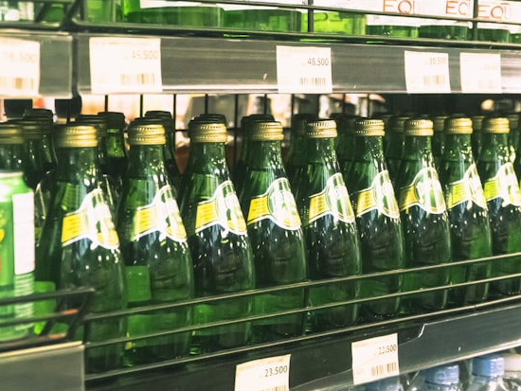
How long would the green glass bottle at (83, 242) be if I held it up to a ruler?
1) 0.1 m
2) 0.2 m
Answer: 2
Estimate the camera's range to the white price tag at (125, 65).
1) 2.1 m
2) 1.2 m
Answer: 2
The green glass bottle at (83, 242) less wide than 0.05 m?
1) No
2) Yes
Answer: 1
